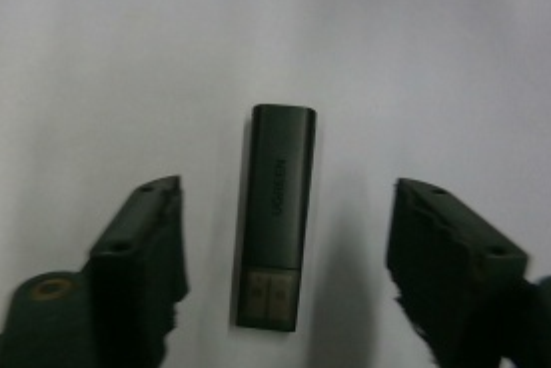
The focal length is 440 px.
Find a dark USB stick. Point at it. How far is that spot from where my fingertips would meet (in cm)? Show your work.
Where the fingertips would meet: at (284, 225), depth ≈ 11.4 cm
Dark USB stick: at (284, 123), depth ≈ 12.4 cm
Forward = object depth − fingertip depth = 12.4 − 11.4 = 1.0 cm
Right of the fingertips ≈ 0.1 cm
Down from the fingertips ≈ -2.8 cm
Total distance = √(forward² + right² + down²) = √(1.0² + 0.1² + (-2.8)²) = 3.0 cm
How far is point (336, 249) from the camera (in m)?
0.124
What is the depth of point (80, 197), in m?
0.128
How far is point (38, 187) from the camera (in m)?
0.129
